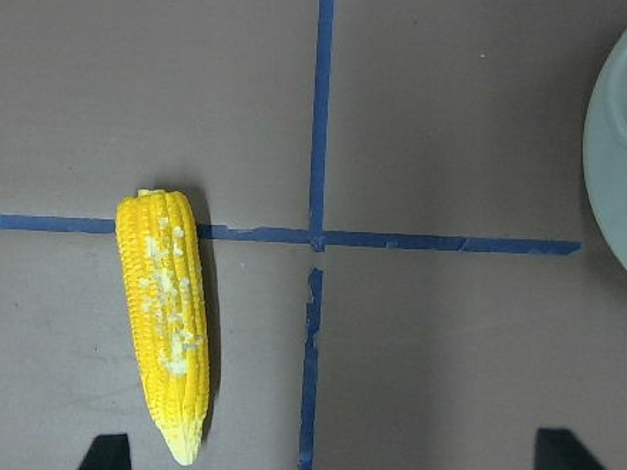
<question>depth of the surface at (289, 151)
A rough figure will do.</question>
<answer>Roughly 0.46 m</answer>
<question>Estimate how far from the lens the surface at (469, 427) is. A rough figure will do.</question>
<answer>Roughly 0.47 m</answer>
<question>What depth would a depth sensor at the camera report for the surface at (124, 242)? A rough figure will do.</question>
<answer>Roughly 0.42 m</answer>
<question>distance the surface at (124, 242) and the surface at (71, 77)
A rough figure will do.</question>
<answer>Roughly 0.13 m</answer>
<question>Tell me the distance from the viewpoint to the surface at (71, 77). A rough figure will do.</question>
<answer>Roughly 0.45 m</answer>
<question>Now find how far the surface at (469, 427) is from the surface at (167, 174). A rough figure will do.</question>
<answer>Roughly 0.28 m</answer>
<question>Camera distance of the surface at (14, 408)? A rough figure will do.</question>
<answer>Roughly 0.46 m</answer>
<question>How far from the camera would you say the surface at (227, 174) is? A rough figure will do.</question>
<answer>Roughly 0.46 m</answer>
